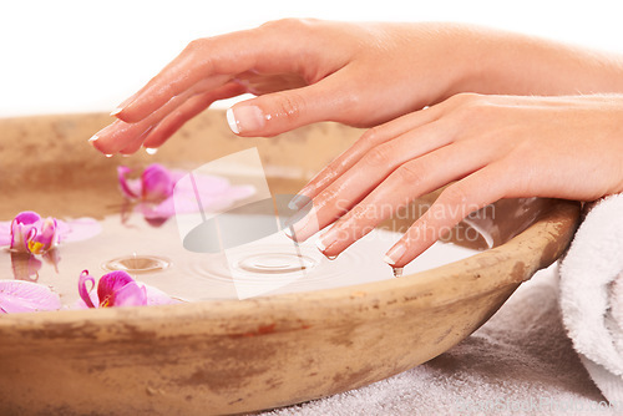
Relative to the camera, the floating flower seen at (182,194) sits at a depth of 52 cm.
